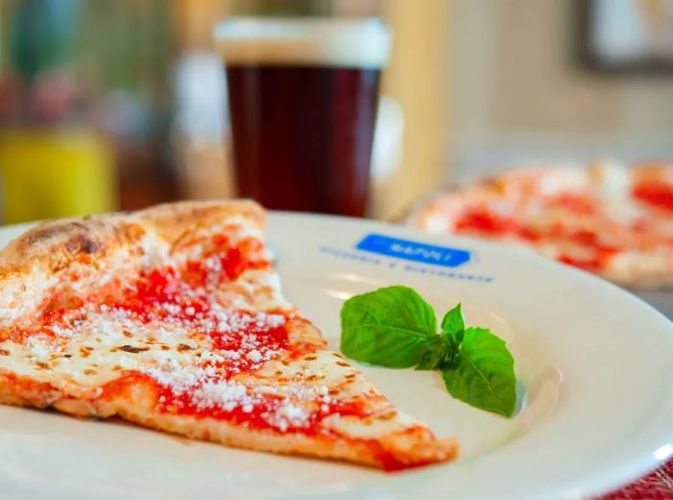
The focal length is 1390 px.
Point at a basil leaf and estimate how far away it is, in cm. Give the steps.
Location: (387, 327)
Edge pixels: (341, 332), (436, 322)
Size in pixels = √((436 − 341)² + (332 − 322)²) = 96 px
True size ≈ 3.4 cm
Distance from the camera = focal length × true size / size in pixels = 1390 × 3.4 / 96 = 49.2 cm
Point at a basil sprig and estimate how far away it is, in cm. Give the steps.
Location: (428, 349)
Edge pixels: (343, 305), (514, 386)
Size in pixels = √((514 − 343)² + (386 − 305)²) = 189 px
True size ≈ 6.7 cm
Distance from the camera = focal length × true size / size in pixels = 1390 × 6.7 / 189 = 49.3 cm
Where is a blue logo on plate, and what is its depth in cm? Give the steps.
Location: (413, 250)
Edge pixels: (360, 241), (469, 259)
Size in pixels = √((469 − 360)² + (259 − 241)²) = 110 px
True size ≈ 4.7 cm
Distance from the camera = focal length × true size / size in pixels = 1390 × 4.7 / 110 = 59.4 cm
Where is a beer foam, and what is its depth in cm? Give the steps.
Location: (304, 40)
Edge pixels: (215, 38), (388, 44)
Size in pixels = √((388 − 215)² + (44 − 38)²) = 173 px
True size ≈ 9.4 cm
Distance from the camera = focal length × true size / size in pixels = 1390 × 9.4 / 173 = 75.5 cm
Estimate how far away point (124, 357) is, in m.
0.478
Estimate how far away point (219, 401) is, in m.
0.450
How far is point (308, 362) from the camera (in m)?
0.484
